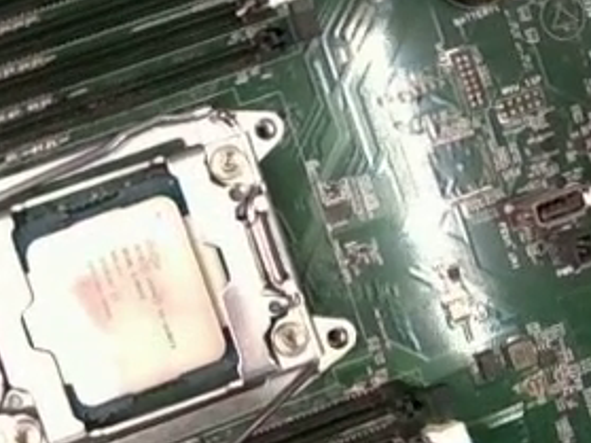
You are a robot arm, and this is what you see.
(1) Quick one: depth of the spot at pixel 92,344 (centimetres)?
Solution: 19.8 centimeters.
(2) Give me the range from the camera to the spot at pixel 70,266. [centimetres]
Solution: 19.6 centimeters.
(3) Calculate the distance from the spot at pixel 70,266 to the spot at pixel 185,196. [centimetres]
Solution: 3.2 centimeters.
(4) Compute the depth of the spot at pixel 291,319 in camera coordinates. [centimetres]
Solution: 21.0 centimeters.
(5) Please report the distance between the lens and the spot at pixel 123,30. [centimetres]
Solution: 20.5 centimeters.
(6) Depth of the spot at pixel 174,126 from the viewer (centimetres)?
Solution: 20.7 centimeters.
